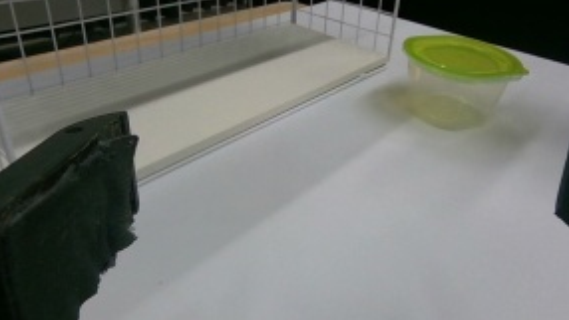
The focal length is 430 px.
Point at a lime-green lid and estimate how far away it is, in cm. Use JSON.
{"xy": [456, 56], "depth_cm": 39.9}
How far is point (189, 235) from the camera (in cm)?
25.7
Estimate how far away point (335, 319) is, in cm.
21.4
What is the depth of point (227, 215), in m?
0.27
